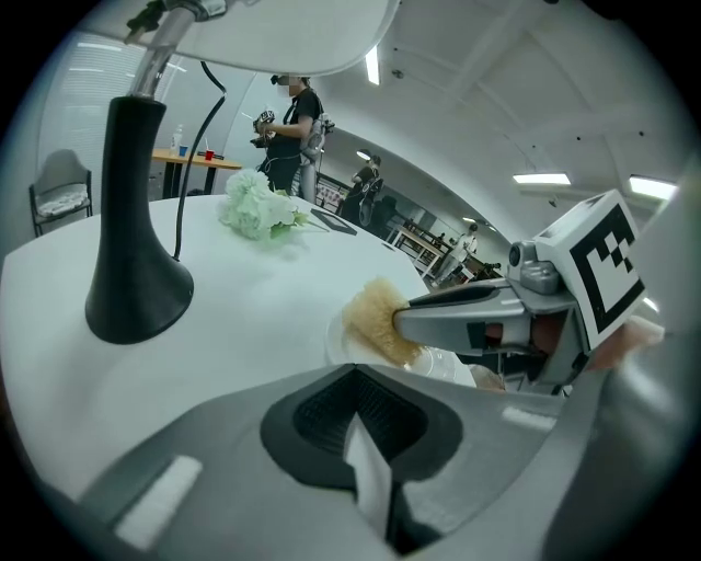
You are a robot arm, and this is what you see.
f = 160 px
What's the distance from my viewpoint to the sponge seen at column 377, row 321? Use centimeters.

The sponge seen at column 377, row 321 sits about 14.3 cm away.

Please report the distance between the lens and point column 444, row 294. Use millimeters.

About 145 mm from the camera.

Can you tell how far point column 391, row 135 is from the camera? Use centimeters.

Estimated at 226.5 cm.

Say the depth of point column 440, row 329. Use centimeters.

It's 10.7 cm away.

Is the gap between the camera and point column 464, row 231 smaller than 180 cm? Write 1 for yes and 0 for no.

0

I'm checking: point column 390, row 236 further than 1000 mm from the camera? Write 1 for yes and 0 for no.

1

